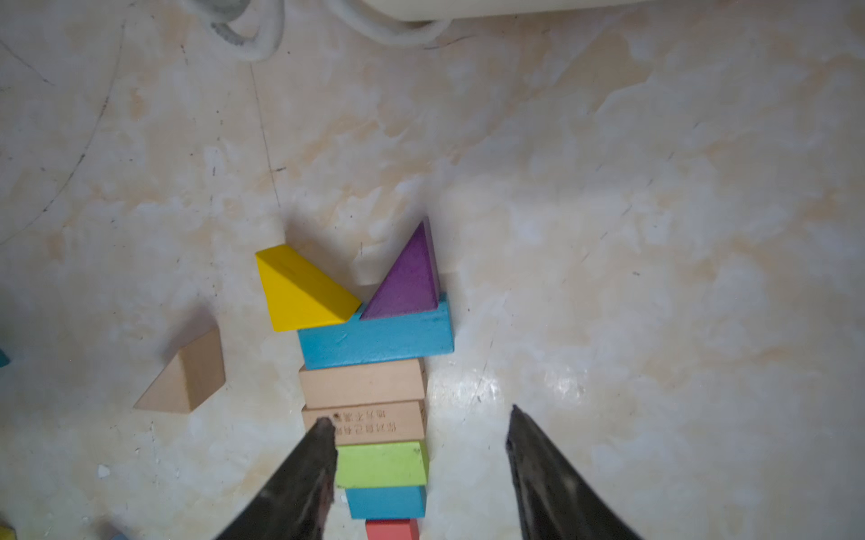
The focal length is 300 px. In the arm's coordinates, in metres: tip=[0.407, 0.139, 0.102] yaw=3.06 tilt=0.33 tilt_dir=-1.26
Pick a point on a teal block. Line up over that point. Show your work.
Teal block: at (419, 334)
Spot straight below the gripper: (442, 336)
Error right in the image ≈ -0.013 m
Error up in the image ≈ 0.000 m
Image right, in the arm's axes = (cos(yaw), sin(yaw)) = (cos(3.06), sin(3.06)) = (-0.997, 0.082)
Image up, in the arm's axes = (-sin(yaw), cos(yaw)) = (-0.082, -0.997)
Move = error right · image right + error up · image up = -0.013 · (-0.997, 0.082) + 0.000 · (-0.082, -0.997) = (0.013, -0.001) m
Target = tip + move = (0.407, 0.139) + (0.013, -0.001) = (0.420, 0.138) m
Distance to move = √(0.013² + (-0.001)²) = 0.013 m
Lined up before moving (within 0.02 m)? 0.013 < 0.02, so yes
